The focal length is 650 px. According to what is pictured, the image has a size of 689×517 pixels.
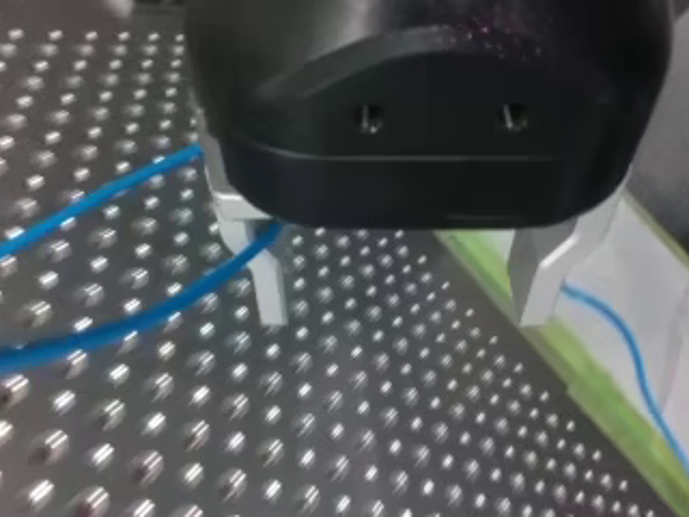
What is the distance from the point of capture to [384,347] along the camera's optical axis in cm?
30.1

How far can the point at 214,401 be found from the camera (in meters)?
0.227

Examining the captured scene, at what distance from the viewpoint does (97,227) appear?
0.816 ft

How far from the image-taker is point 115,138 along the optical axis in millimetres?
286

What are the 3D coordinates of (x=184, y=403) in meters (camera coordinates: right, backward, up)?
(-0.054, -0.220, -0.049)

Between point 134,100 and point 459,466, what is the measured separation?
8.77 inches

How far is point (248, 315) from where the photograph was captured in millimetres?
264

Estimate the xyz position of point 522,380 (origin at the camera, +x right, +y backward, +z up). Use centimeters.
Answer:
(9.6, -35.2, -6.6)

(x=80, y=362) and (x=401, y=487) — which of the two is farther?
(x=401, y=487)

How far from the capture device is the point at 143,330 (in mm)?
228

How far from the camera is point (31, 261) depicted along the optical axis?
0.222 metres

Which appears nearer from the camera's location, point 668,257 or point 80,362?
point 80,362

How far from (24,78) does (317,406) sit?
182 millimetres

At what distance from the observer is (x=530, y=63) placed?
0.073 m

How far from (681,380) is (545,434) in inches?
8.48

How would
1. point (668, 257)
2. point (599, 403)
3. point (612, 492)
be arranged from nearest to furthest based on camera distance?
point (612, 492) → point (599, 403) → point (668, 257)

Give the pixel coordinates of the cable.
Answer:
[67,343]

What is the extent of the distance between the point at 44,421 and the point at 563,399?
0.275 meters
